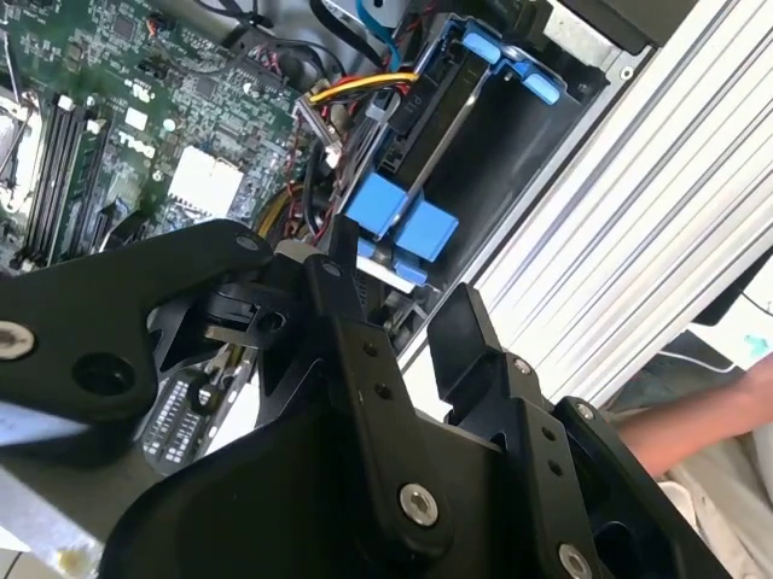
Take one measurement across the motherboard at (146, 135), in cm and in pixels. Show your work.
Real span ≈ 19.2 cm
Edges: (38, 135), (302, 135)
Apparent span = 302 - 38 = 264 px
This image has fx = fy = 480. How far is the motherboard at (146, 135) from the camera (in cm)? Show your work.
Depth = focal length · real span / apparent span = 480 · 19.2 / 264 = 34.9 cm
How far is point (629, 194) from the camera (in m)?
0.395
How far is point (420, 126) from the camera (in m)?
0.215
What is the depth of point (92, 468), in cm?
6.3
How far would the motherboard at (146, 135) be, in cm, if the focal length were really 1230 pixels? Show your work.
Depth = focal length · real span / apparent span = 1230 · 19.2 / 264 = 89.5 cm
